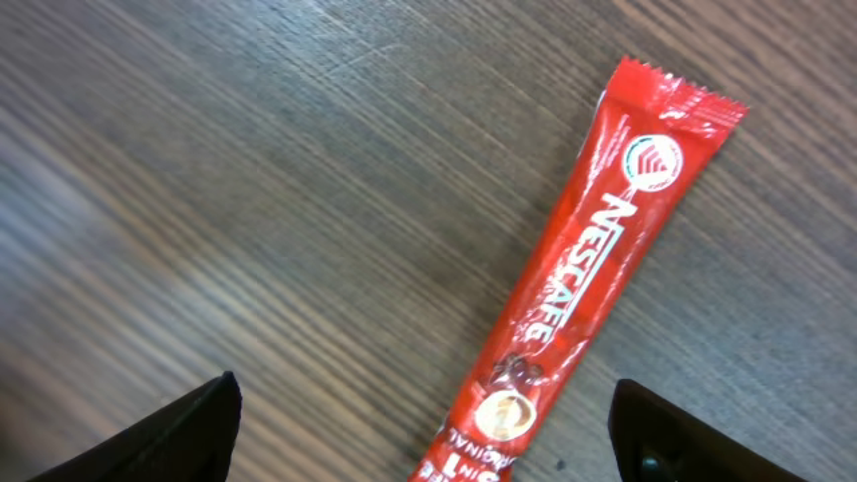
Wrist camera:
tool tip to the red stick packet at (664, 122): 9.4 cm
